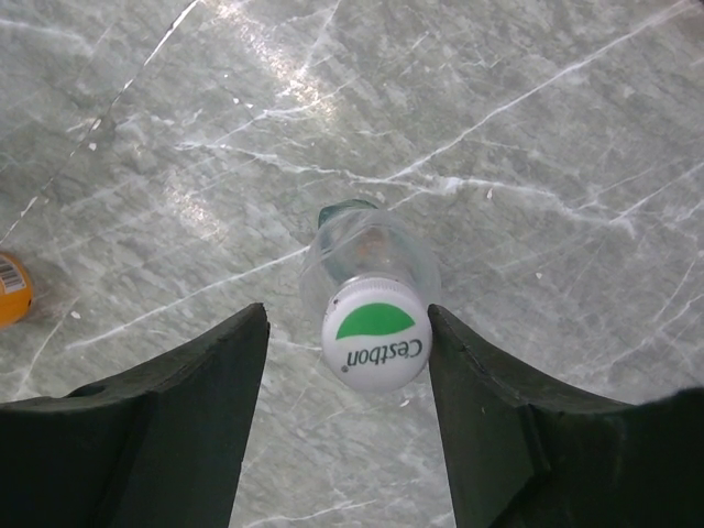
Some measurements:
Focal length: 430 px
Q: Compared with the white cap at x=377, y=332, does the orange bottle at x=20, y=283 need the focus ring turned more toward infinity? Return JSON.
A: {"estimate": "yes"}
Q: If a tool sweeps the white cap at x=377, y=332 leftward in the camera image, does the white cap at x=377, y=332 get closer to the orange bottle at x=20, y=283? Return JSON.
A: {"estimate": "yes"}
Q: To hold on to the orange bottle at x=20, y=283 for as long as possible while panning, which way should the camera go, right or left? Return JSON.
A: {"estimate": "left"}
Q: Towing the stubby translucent bottle at x=370, y=275 and the orange bottle at x=20, y=283 away from the lens together, is the orange bottle at x=20, y=283 the trailing one? Return JSON.
A: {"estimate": "no"}
